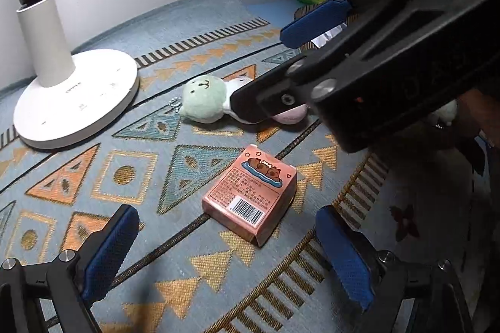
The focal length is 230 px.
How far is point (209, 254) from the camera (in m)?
0.14
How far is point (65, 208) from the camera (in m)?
0.14
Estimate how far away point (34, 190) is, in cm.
14.7
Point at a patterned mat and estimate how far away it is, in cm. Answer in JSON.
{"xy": [49, 177], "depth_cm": 15.7}
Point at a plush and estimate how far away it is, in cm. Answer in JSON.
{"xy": [205, 97], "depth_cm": 19.1}
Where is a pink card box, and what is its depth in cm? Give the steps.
Location: (251, 192)
Edges: (223, 173), (285, 214)
Size in pixels = sqrt((285 - 223)**2 + (214 - 173)**2) = 74 px
True size ~ 5.1 cm
Depth = focal length * true size / size in pixels = 230 * 5.1 / 74 = 15.9 cm
